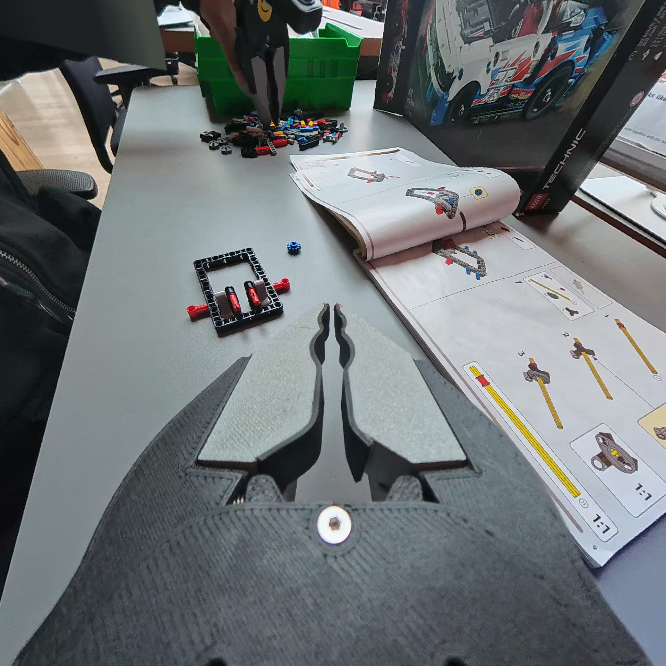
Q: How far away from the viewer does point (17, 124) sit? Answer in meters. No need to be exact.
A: It's roughly 2.24 meters from the lens.
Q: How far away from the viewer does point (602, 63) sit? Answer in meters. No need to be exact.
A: It's roughly 0.24 meters from the lens.
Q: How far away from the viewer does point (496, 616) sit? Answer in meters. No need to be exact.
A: It's roughly 0.04 meters from the lens.
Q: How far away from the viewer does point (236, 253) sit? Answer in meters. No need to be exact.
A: It's roughly 0.27 meters from the lens.
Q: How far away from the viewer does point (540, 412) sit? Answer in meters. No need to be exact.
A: It's roughly 0.19 meters from the lens.
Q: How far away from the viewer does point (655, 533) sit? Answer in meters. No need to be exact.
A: It's roughly 0.15 meters from the lens.
